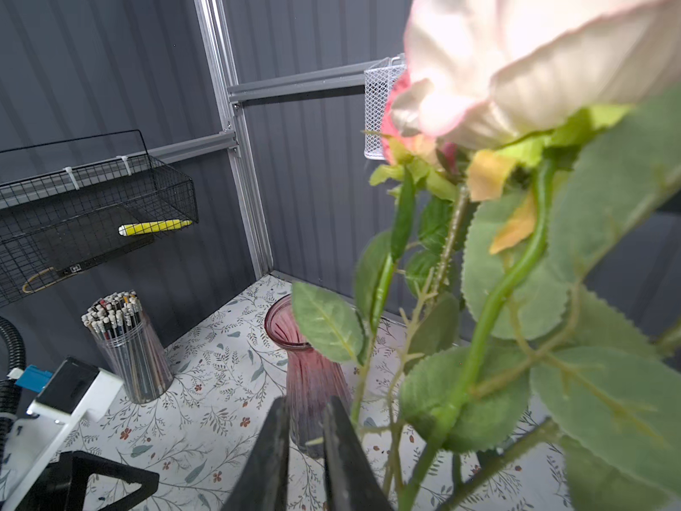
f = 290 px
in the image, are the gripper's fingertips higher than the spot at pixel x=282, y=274 no
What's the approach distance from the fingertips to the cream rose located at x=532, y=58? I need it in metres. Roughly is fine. 0.02 m
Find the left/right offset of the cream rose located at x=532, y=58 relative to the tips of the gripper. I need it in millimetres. right 53 mm
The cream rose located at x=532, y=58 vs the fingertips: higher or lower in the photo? higher
